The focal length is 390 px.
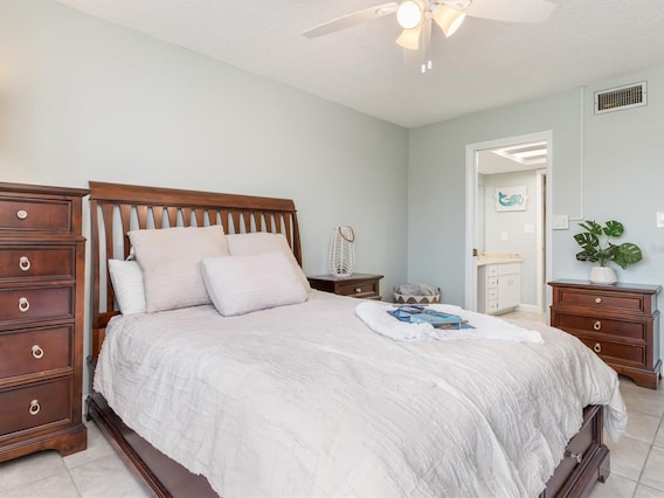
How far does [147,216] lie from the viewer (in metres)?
2.57

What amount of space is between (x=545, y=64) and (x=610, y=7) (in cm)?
77

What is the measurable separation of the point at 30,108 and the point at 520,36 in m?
3.10

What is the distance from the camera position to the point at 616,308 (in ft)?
10.4

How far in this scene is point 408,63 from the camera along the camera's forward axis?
243cm

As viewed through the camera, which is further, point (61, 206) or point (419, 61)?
point (419, 61)

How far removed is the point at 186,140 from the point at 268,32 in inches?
37.3

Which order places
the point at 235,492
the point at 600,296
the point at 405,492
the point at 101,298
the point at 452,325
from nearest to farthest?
the point at 405,492
the point at 235,492
the point at 452,325
the point at 101,298
the point at 600,296

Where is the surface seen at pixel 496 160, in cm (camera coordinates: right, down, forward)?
(233, -126, 559)

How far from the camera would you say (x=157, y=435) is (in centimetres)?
137

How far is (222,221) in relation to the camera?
2928 mm

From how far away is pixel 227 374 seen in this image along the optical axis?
3.84ft

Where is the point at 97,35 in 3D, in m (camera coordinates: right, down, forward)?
(-1.48, -1.35, 2.39)

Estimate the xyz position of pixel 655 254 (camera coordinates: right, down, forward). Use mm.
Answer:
(2649, 43, 3279)

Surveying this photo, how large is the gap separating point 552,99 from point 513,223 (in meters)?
2.92

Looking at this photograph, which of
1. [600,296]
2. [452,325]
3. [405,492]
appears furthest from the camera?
[600,296]

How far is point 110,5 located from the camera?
2.26 meters

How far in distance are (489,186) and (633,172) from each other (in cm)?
337

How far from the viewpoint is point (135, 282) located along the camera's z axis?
83.5 inches

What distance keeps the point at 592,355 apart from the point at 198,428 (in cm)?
163

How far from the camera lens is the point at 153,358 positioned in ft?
4.95

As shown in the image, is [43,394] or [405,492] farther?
[43,394]

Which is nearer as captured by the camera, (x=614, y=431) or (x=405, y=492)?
(x=405, y=492)
